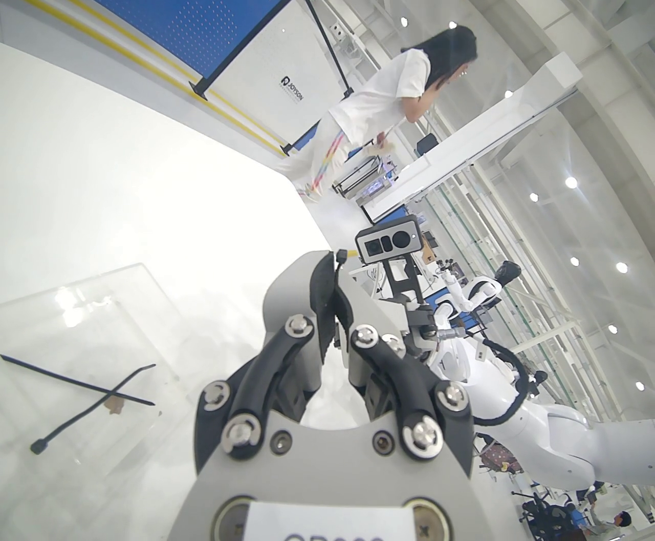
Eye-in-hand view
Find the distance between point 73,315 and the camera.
Roughly 0.15m.
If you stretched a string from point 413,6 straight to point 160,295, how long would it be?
Roughly 6.12m.
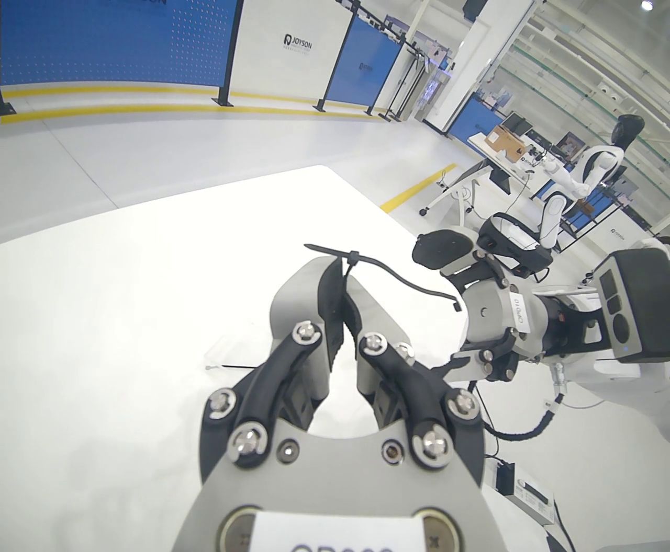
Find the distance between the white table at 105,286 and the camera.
Roughly 0.30m.
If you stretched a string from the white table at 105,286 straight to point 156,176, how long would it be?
Roughly 1.41m.
